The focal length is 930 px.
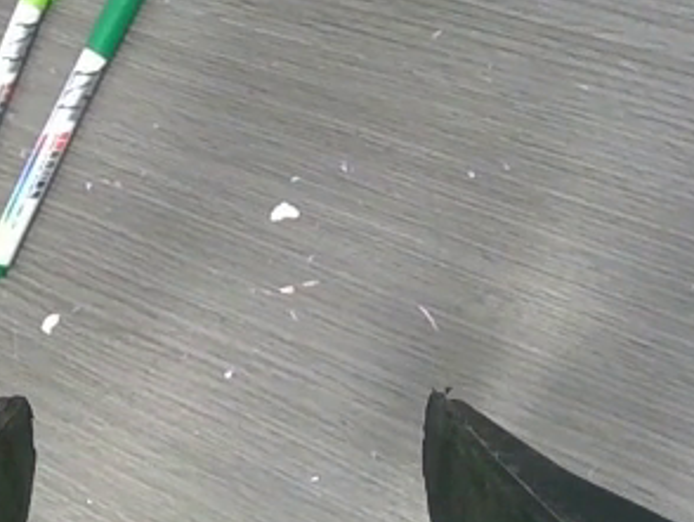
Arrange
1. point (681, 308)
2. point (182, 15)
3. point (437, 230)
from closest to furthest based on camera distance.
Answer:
point (681, 308) < point (437, 230) < point (182, 15)

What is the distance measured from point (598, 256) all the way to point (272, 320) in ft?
0.37

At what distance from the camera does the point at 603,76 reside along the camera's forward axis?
1.039 feet

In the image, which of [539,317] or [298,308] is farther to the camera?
[298,308]

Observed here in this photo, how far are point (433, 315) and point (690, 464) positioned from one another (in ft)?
0.30

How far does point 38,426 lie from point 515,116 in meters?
0.22

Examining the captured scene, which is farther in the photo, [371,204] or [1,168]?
[1,168]

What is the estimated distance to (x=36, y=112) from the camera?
1.214 feet

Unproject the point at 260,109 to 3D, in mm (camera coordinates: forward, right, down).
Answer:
(346, -33, -56)

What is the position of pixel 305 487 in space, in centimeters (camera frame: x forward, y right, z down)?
(33.1, -1.5, 8.2)

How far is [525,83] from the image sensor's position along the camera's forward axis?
12.71 inches

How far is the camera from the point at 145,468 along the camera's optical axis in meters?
0.35

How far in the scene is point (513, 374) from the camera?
31.7cm

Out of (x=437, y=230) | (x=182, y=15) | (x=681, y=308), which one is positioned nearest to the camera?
(x=681, y=308)

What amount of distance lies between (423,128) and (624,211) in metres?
0.07

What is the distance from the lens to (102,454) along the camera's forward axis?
0.35m

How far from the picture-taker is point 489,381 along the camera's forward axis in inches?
12.54

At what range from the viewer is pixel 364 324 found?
33.0cm

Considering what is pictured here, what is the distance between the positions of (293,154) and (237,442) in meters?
0.11

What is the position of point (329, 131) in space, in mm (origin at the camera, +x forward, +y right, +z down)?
(339, -7, -47)

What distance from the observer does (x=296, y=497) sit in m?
0.33

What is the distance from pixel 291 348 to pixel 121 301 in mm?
72
